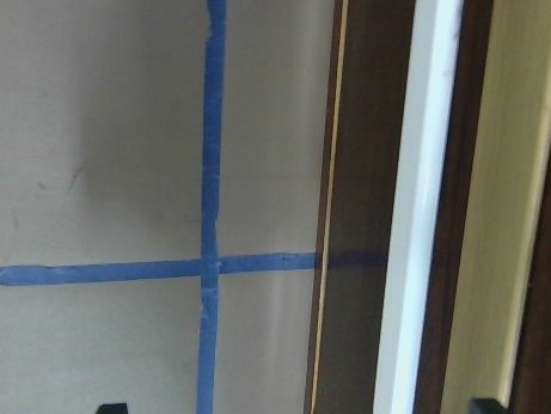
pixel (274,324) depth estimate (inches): 13.0
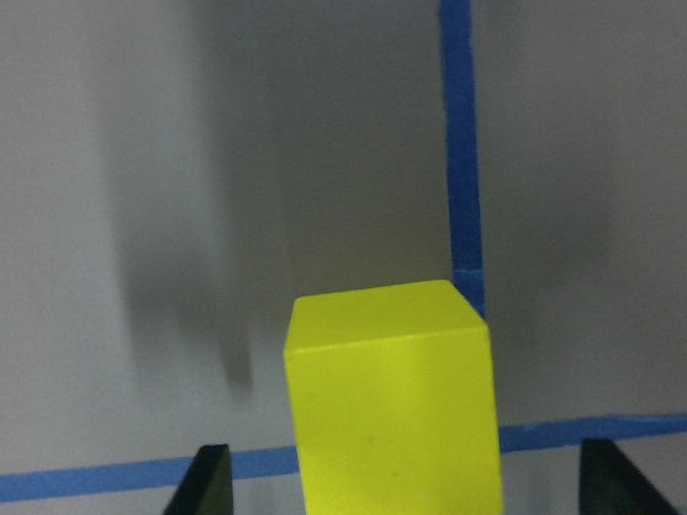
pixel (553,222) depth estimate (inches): 7.2
